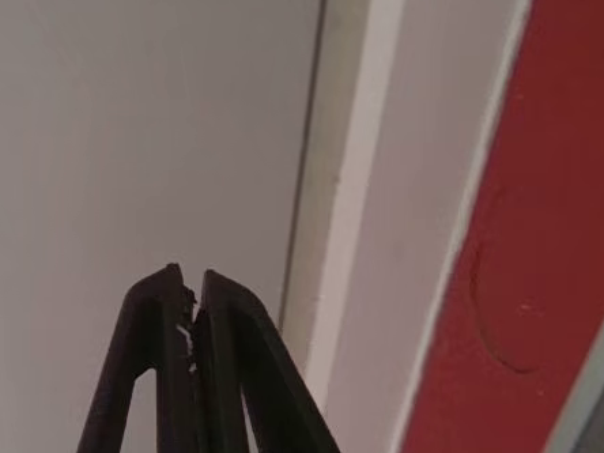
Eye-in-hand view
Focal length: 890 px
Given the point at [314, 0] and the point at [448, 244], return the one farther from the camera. The point at [448, 244].
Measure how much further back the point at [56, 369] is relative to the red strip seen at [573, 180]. 13.2 cm.
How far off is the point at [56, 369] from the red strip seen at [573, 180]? 41.6 cm.
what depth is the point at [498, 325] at 68.2 cm.
